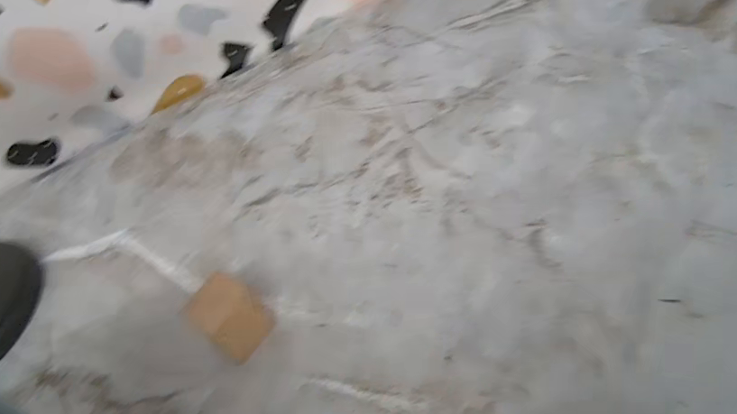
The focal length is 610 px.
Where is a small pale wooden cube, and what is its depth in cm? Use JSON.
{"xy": [227, 310], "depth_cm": 30.4}
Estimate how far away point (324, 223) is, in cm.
35.7
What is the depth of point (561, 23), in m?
0.38
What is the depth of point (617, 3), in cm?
37.5
